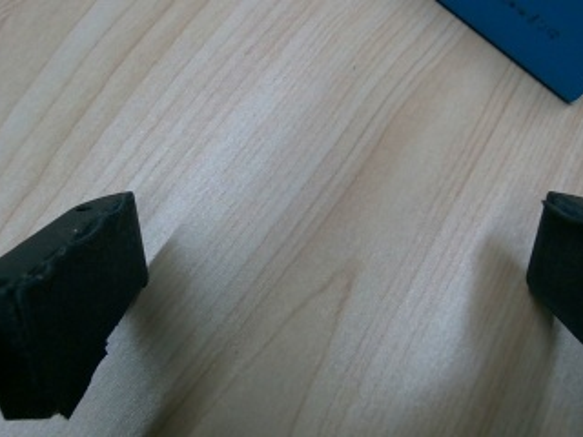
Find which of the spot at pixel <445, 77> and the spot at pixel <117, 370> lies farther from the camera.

The spot at pixel <445, 77>.

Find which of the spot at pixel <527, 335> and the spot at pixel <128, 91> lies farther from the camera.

The spot at pixel <128, 91>.

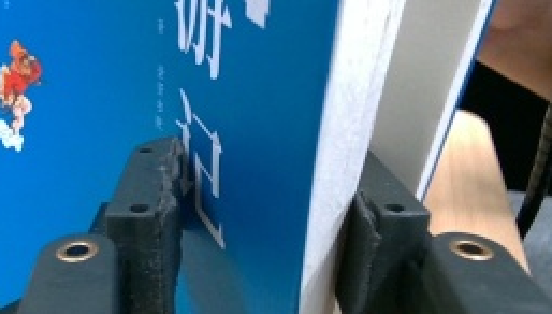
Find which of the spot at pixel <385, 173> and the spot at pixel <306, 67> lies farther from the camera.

The spot at pixel <385, 173>.

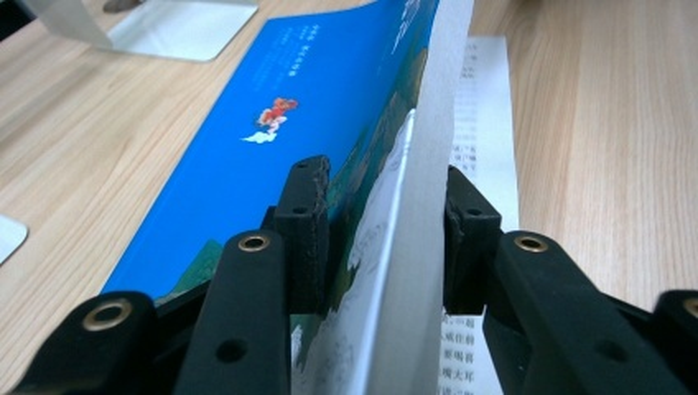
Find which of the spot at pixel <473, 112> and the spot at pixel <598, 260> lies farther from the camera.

The spot at pixel <473, 112>.

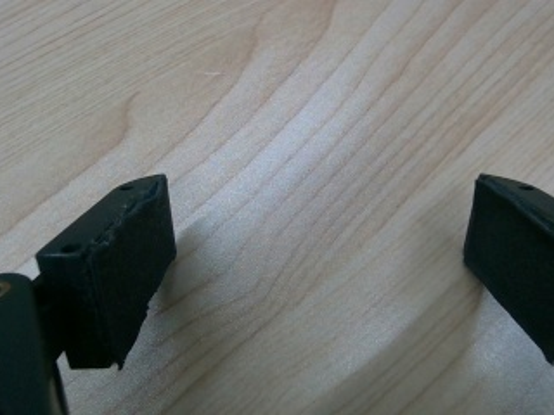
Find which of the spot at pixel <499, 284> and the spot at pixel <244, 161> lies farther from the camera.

The spot at pixel <244, 161>.

